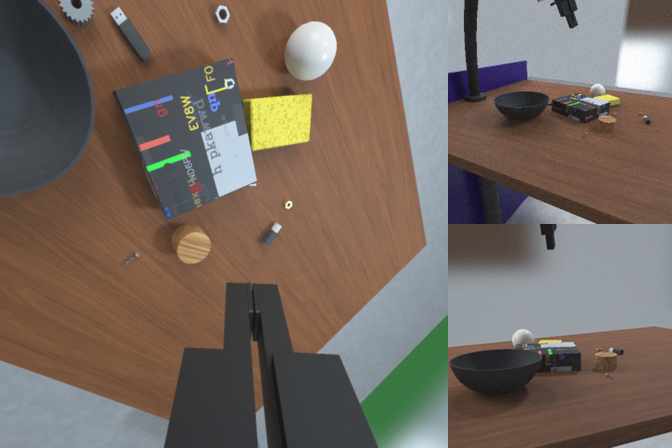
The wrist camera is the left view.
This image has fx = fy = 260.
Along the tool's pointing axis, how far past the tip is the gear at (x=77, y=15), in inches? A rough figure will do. 9in.
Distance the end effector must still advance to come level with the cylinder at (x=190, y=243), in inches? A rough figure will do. Looks like 10in.
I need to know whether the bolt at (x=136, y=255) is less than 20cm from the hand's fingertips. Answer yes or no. no
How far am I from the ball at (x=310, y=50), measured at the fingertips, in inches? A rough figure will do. 13in.
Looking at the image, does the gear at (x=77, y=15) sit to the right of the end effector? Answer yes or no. no
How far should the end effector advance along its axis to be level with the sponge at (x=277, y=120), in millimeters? 316mm from the fingertips.
